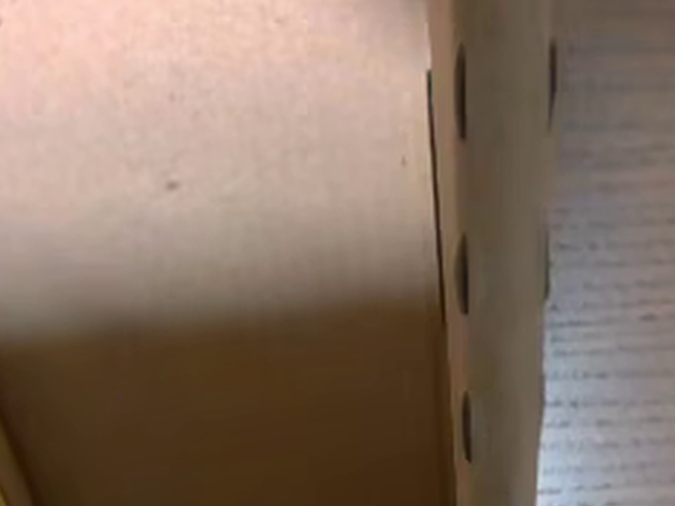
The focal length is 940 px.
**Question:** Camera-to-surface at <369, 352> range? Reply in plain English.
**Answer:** Seen from the camera, the surface at <369, 352> lies at a depth of 17.3 cm.

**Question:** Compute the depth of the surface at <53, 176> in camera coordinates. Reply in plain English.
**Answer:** The surface at <53, 176> sits 16.2 cm from the camera.

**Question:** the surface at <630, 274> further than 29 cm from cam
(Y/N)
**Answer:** N

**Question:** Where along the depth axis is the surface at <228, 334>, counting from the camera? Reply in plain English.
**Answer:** Measured from the camera, the surface at <228, 334> is 17.2 cm away.

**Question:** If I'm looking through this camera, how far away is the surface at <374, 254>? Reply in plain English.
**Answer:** Looking through the camera, the surface at <374, 254> is about 16.5 cm away.

